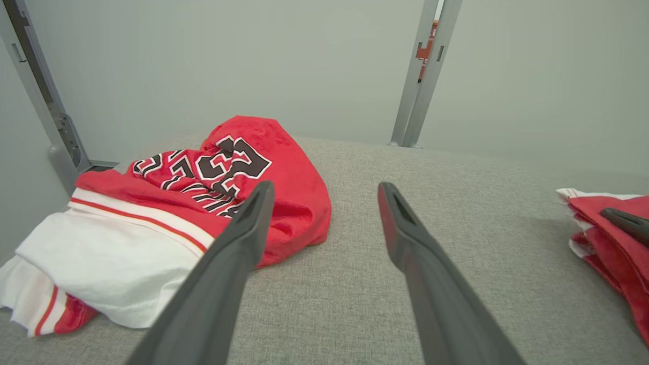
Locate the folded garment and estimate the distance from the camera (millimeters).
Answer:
(606, 242), 227 millimeters

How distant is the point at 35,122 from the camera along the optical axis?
51.8 centimetres

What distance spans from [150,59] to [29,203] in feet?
1.429

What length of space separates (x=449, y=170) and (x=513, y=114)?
19.12 inches

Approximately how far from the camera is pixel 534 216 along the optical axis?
299mm

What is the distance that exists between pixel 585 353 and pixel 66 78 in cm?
112.5

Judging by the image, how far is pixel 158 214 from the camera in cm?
21.4

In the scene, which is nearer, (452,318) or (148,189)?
(452,318)

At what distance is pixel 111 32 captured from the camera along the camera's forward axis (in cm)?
61.6

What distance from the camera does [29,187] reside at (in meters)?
0.527

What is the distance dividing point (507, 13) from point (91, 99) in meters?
1.107

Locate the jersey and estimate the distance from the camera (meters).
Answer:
(295,195), 0.239 meters

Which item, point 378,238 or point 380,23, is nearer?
point 378,238

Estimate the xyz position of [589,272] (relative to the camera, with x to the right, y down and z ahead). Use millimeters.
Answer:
(246, 83, 238)

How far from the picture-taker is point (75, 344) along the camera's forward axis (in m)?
0.161

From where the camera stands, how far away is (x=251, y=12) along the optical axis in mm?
589

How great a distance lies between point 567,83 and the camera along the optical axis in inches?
25.37

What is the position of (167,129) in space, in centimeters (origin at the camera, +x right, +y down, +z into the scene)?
(-47.0, -16.0, 76.3)

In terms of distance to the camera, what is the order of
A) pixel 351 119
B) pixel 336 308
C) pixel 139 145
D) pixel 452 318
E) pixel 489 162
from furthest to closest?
pixel 139 145
pixel 351 119
pixel 489 162
pixel 336 308
pixel 452 318
